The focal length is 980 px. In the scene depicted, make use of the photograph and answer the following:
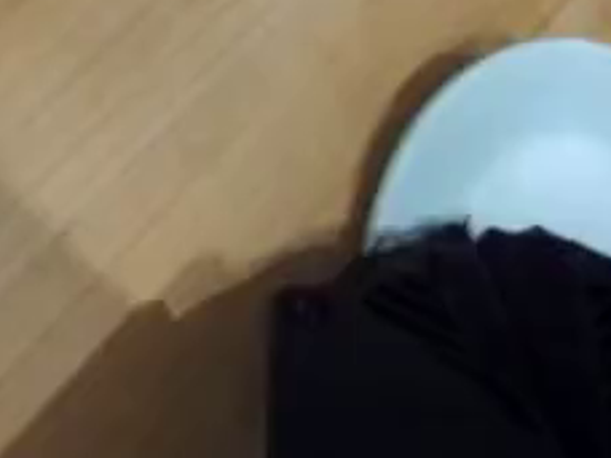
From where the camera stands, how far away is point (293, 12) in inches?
7.35

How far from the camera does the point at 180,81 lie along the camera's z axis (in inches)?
6.57

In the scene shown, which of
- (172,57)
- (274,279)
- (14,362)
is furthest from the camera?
(274,279)

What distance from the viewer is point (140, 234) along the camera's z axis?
0.530 ft

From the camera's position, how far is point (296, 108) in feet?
0.616

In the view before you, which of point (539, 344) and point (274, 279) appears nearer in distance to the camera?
point (539, 344)

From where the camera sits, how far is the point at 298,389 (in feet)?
0.478

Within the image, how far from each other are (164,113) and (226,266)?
30 mm

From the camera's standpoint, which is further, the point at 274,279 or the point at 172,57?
the point at 274,279

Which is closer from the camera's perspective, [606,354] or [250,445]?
[606,354]

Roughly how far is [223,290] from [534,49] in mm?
81

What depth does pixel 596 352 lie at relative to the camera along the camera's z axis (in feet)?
0.527

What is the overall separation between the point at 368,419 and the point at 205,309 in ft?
0.140

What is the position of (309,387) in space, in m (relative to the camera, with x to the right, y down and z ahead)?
(0.000, 0.023, 0.146)

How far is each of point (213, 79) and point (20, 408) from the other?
0.065 m

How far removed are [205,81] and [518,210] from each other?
7.4cm

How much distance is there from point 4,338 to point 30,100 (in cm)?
3.6

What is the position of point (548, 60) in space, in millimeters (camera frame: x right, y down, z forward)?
(49, -35, 201)

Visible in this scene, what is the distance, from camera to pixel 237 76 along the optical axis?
0.579ft

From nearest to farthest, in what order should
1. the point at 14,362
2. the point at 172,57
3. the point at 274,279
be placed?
the point at 14,362
the point at 172,57
the point at 274,279

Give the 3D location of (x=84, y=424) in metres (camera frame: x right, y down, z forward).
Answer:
(-0.035, 0.031, 0.155)

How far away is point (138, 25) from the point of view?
16.0 centimetres

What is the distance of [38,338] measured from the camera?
0.148 meters
